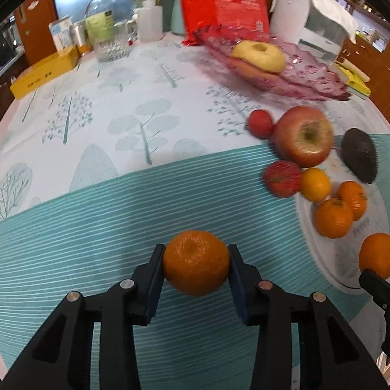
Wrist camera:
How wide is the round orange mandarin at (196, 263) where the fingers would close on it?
Best guess: 0.039 metres.
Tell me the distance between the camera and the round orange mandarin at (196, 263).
0.095 metres, roughly.
